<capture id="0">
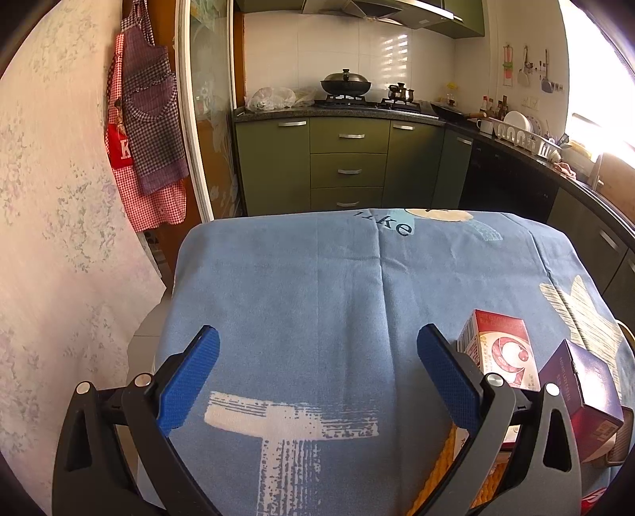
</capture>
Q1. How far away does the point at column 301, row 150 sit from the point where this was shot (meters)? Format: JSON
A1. {"result_m": 1.236}

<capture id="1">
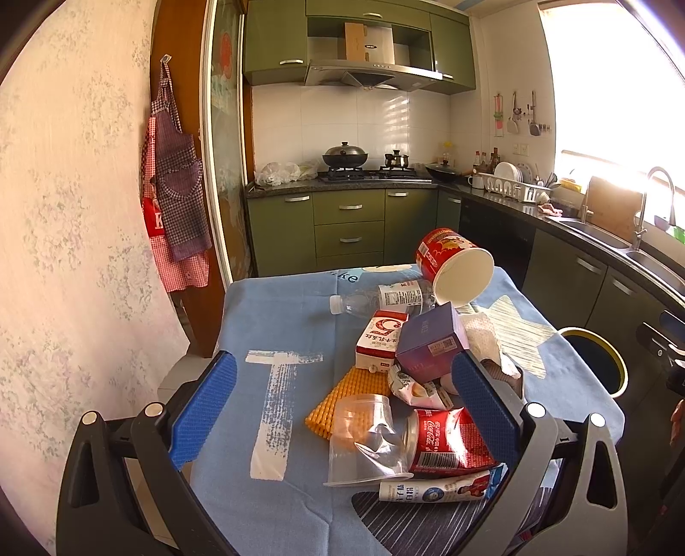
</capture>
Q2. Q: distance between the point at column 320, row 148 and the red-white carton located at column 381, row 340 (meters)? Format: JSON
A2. {"result_m": 1.889}

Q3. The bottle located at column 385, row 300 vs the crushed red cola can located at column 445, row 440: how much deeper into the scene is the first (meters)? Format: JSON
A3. {"result_m": 0.226}

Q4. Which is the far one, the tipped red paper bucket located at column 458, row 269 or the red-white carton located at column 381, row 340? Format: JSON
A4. {"result": "tipped red paper bucket"}

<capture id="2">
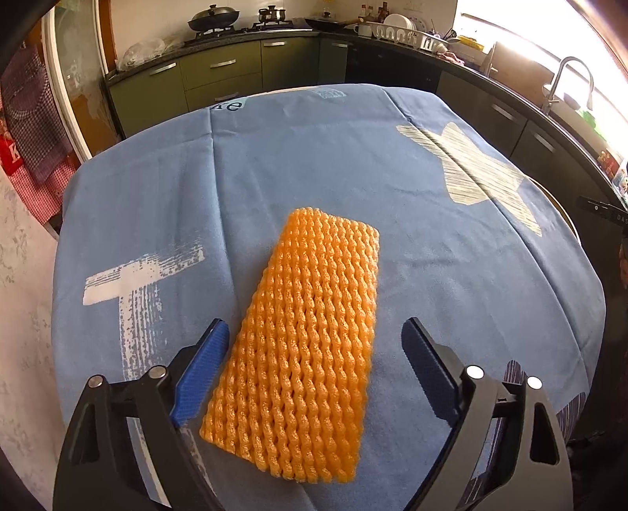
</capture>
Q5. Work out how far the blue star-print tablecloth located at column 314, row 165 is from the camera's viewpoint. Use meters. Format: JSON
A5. {"result_m": 0.206}

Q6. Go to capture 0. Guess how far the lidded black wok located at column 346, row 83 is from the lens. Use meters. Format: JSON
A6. {"result_m": 1.130}

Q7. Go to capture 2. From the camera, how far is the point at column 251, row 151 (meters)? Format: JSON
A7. {"result_m": 0.215}

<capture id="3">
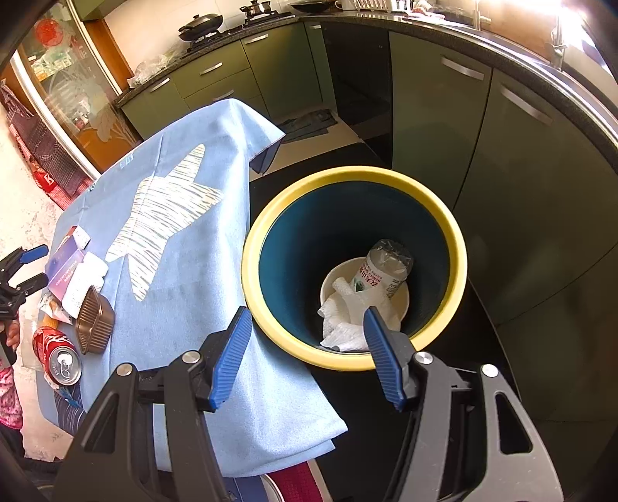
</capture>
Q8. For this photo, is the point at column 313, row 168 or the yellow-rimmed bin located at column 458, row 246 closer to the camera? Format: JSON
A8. {"result": "yellow-rimmed bin located at column 458, row 246"}

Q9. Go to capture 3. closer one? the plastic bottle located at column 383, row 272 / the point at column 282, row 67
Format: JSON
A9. {"result": "plastic bottle located at column 383, row 272"}

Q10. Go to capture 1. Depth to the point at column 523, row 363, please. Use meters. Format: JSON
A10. {"result_m": 0.322}

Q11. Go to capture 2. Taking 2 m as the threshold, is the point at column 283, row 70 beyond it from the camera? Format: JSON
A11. {"result": false}

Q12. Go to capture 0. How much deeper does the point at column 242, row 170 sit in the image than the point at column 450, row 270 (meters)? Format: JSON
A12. {"result_m": 1.022}

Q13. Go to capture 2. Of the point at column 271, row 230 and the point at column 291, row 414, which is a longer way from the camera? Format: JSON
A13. {"result": "point at column 271, row 230"}

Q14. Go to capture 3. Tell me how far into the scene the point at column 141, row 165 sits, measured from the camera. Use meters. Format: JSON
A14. {"result_m": 0.330}

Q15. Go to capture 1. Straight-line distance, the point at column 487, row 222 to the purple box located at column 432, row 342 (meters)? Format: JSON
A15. {"result_m": 1.219}

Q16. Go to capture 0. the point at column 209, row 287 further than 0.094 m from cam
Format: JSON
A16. {"result": true}

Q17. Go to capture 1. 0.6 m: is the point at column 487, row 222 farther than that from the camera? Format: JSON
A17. {"result": true}

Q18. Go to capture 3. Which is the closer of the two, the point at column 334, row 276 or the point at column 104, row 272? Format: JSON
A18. {"result": "point at column 104, row 272"}

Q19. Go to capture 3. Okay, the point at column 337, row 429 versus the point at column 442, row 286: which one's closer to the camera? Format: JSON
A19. {"result": "point at column 337, row 429"}

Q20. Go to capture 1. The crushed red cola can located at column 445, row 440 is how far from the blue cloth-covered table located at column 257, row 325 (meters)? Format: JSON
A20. {"result_m": 0.346}

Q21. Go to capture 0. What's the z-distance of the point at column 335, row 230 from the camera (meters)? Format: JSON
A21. {"result_m": 0.273}

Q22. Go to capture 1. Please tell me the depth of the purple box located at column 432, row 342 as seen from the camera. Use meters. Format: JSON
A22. {"result_m": 0.271}

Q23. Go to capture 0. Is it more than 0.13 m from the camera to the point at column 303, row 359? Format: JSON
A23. {"result": true}

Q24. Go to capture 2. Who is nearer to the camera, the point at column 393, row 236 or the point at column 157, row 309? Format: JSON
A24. {"result": "point at column 157, row 309"}

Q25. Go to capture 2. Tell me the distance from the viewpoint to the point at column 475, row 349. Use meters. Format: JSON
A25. {"result_m": 0.120}

